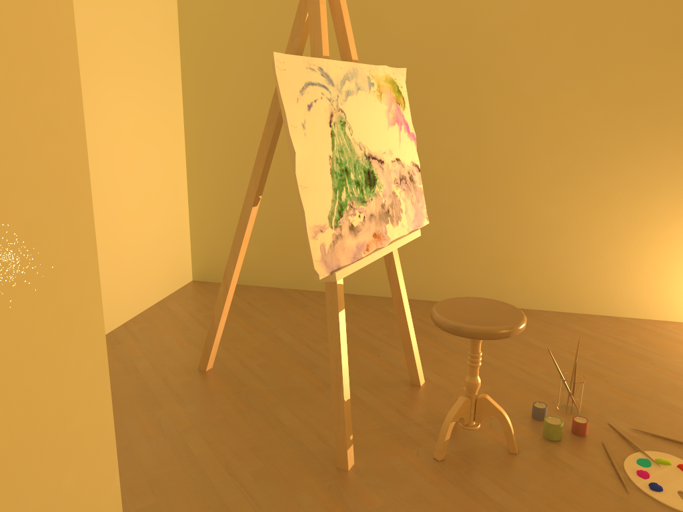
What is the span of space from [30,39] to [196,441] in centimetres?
186

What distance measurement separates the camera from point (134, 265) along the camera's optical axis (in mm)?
3566

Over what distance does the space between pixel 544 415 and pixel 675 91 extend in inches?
81.8

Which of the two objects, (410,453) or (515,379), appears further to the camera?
(515,379)

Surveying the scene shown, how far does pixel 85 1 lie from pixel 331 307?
6.86 feet

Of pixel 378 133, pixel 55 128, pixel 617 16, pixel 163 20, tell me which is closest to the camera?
pixel 55 128

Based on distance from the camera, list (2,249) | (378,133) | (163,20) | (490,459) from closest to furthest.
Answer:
(2,249)
(490,459)
(378,133)
(163,20)

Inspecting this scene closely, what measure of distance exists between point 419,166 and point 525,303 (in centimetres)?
154

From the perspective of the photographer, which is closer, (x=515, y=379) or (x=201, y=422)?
(x=201, y=422)

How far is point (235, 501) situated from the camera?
1978mm

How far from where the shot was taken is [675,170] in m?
3.43

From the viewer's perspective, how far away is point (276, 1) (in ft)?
12.1

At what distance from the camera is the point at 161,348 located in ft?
10.4

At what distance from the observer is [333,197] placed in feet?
6.68

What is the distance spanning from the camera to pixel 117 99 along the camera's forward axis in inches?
129

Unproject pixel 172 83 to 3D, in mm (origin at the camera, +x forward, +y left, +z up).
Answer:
(3855, 1102, 1124)

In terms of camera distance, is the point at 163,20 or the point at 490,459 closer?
the point at 490,459

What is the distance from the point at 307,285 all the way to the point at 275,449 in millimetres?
1939

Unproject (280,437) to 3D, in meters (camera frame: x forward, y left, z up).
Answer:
(2.35, 0.24, -0.72)

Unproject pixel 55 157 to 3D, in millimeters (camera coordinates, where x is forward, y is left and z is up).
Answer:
(822, 398, 137)

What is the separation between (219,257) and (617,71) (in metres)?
2.81

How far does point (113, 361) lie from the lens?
3.00 meters

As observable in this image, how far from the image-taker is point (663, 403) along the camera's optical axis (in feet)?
8.70
